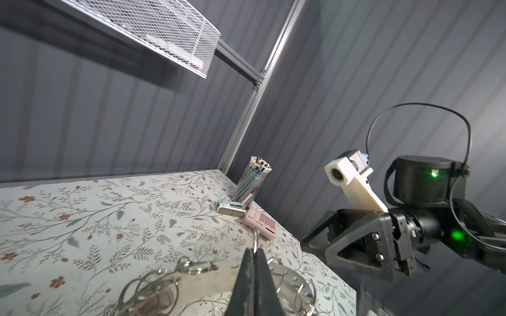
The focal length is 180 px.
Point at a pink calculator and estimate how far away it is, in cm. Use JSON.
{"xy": [257, 221], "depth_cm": 62.2}
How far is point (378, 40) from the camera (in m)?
0.603
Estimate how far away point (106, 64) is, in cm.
40.2
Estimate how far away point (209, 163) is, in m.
0.864
